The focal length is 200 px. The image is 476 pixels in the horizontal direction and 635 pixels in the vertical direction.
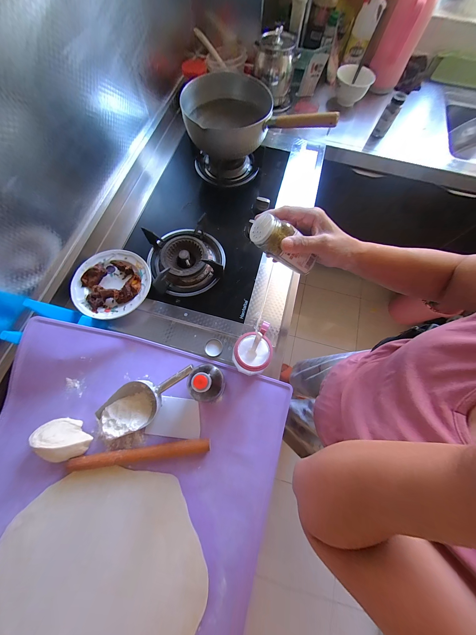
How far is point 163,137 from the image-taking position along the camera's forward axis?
80.1 centimetres

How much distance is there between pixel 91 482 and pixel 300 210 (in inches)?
24.23

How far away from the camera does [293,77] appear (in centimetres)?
79.1

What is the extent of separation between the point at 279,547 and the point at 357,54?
227.4cm

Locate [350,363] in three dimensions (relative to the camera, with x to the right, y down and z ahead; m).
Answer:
(0.246, 0.100, 0.446)

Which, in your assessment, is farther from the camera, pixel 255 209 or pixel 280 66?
pixel 280 66

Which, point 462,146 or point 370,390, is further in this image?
point 462,146

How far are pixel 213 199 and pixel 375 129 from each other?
0.666 meters

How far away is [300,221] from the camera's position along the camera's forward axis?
28.1 centimetres

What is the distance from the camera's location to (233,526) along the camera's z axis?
1.292 ft

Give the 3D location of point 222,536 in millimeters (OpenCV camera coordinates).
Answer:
(-29, 416, 388)

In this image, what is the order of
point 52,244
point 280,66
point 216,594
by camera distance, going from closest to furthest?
1. point 216,594
2. point 52,244
3. point 280,66

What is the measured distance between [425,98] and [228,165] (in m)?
0.942

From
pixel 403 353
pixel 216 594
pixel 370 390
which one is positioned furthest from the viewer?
pixel 216 594

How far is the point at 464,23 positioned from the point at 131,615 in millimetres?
1884

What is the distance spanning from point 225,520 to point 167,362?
0.334 meters

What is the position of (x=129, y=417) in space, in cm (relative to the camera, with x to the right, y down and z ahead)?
(-23.3, 21.4, 43.7)

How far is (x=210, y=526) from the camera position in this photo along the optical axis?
0.393m

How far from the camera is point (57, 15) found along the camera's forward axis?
0.374 meters

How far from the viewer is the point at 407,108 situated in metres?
0.863

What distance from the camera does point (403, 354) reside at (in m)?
0.272

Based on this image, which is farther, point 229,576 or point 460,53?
point 460,53

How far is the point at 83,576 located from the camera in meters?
0.365
